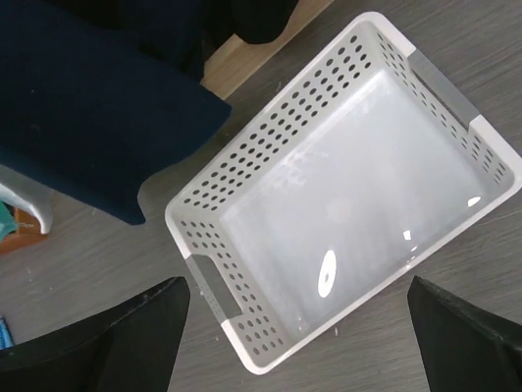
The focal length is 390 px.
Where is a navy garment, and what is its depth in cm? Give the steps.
Pixel: (93, 115)
Edge pixels: (50, 186), (121, 38)
Span in pixels = √((121 − 50)² + (186 − 38)²) = 164 px
True span ≈ 10.3 cm
Distance from the camera = focal length × true span / span in pixels = 390 × 10.3 / 164 = 24.5 cm
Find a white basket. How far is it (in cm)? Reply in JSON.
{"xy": [370, 162], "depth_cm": 41.4}
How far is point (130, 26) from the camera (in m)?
0.39
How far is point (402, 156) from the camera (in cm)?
40.1
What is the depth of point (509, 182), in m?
0.29
